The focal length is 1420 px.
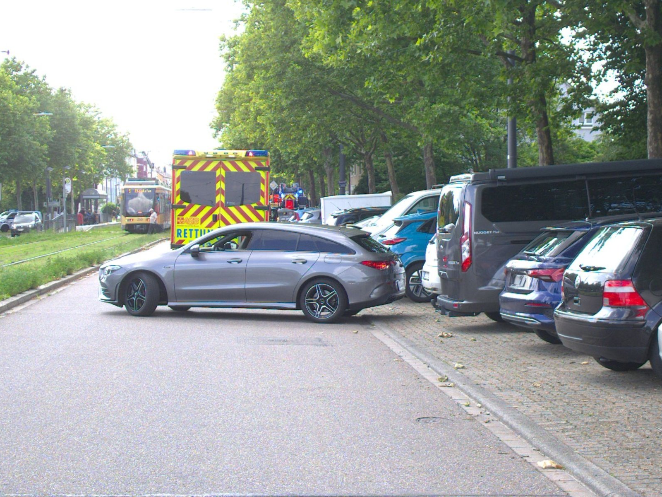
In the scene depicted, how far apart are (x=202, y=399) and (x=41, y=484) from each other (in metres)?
3.92

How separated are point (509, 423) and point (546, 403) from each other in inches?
25.6

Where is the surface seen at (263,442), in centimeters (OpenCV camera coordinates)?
(-46, 132, 974)

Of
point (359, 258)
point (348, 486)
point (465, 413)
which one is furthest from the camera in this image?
point (359, 258)

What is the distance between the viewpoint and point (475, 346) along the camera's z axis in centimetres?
1656

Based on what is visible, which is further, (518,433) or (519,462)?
(518,433)

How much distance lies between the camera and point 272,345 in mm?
16686

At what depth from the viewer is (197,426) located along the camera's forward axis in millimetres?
10384

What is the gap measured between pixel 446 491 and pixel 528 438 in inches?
84.1

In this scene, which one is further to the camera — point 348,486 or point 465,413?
point 465,413

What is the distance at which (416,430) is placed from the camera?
10.3m

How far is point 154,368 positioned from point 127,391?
189 cm

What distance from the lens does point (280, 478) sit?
27.1 ft

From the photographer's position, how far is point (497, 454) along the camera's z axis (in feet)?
30.4

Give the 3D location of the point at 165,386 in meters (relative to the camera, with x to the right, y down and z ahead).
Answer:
(-1.47, 1.21, 12.57)

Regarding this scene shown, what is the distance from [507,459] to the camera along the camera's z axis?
30.1 ft

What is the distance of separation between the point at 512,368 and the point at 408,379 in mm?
1266

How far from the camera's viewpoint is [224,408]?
36.9ft

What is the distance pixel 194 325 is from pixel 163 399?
772 centimetres

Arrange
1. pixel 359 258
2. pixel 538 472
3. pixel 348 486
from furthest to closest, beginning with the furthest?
pixel 359 258, pixel 538 472, pixel 348 486

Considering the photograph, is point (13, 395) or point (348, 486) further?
point (13, 395)

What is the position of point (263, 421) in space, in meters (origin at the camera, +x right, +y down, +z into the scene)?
(-0.50, 1.29, 10.64)

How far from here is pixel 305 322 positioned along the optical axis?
2016 cm
